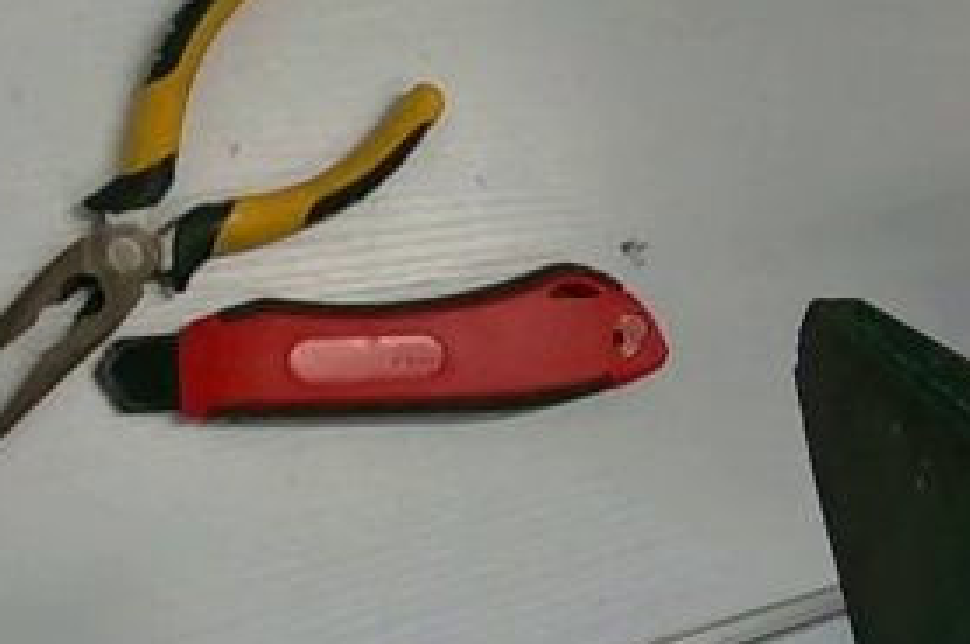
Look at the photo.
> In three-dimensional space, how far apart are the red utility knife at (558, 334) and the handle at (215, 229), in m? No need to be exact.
About 0.10 m.
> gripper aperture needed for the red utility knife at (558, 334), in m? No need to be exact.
About 0.03 m.
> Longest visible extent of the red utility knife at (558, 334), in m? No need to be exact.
About 0.16 m.
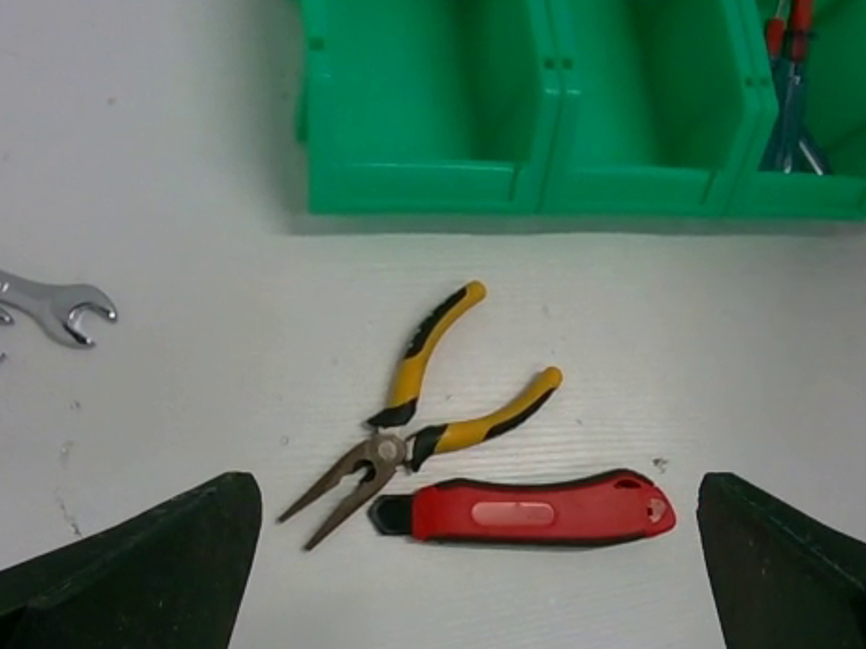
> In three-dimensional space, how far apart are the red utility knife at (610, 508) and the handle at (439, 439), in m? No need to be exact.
About 0.10 m.
